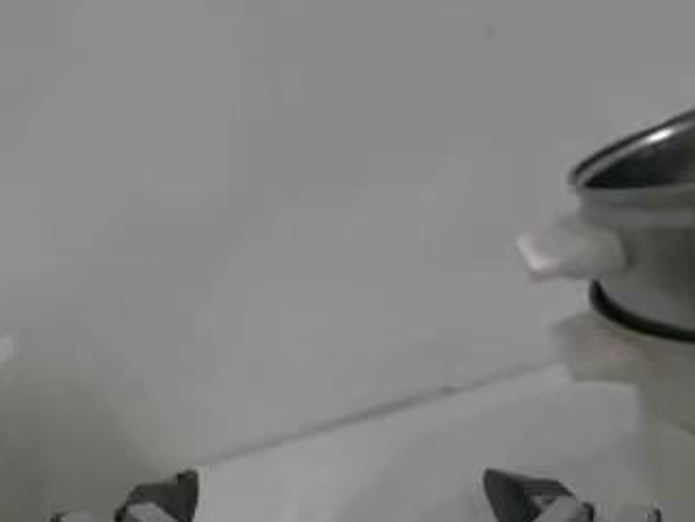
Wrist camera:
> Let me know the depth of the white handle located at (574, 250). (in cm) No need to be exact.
36 cm
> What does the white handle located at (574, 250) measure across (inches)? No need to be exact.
2 in
